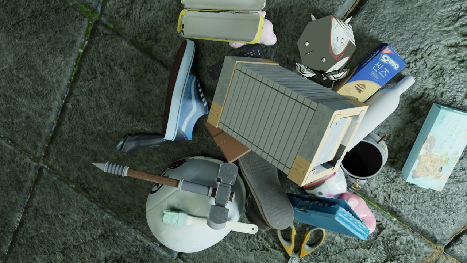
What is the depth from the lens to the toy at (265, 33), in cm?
71.0
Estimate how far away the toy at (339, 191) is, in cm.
76.1
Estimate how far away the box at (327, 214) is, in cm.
73.9
